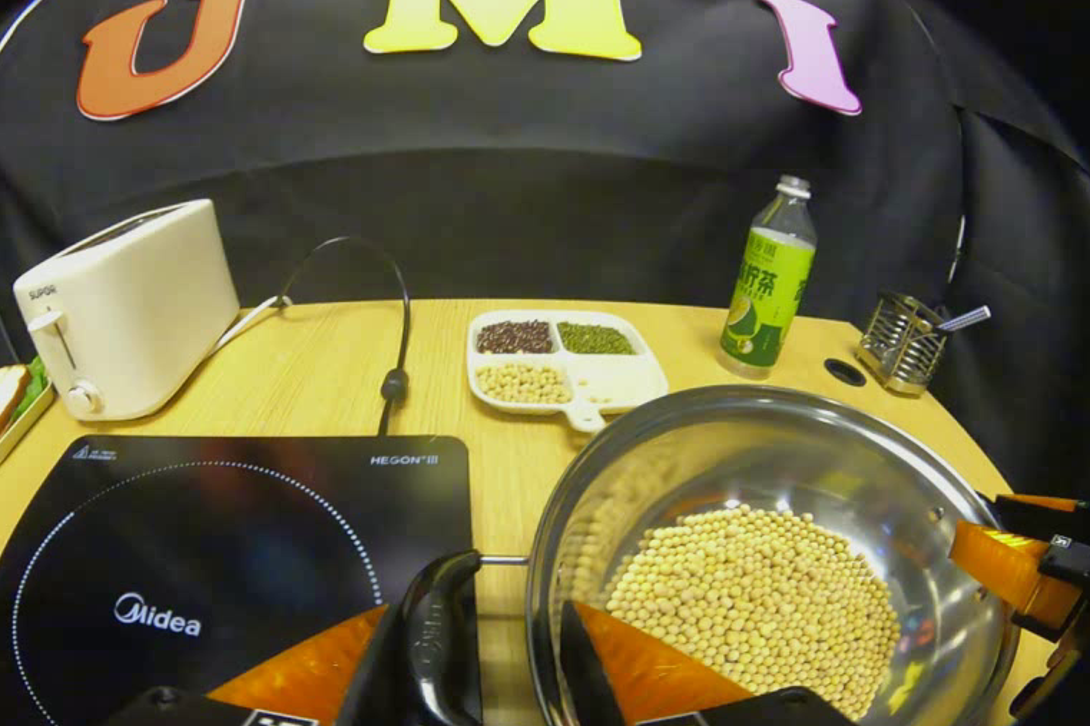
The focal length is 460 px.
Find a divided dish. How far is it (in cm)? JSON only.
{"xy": [563, 360], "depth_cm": 35.2}
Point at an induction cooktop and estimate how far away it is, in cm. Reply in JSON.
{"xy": [212, 569], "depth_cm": 16.1}
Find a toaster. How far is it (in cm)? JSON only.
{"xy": [126, 310], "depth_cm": 25.5}
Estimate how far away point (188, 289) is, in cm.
34.2
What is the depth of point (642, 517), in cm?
21.2
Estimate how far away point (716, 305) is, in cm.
58.4
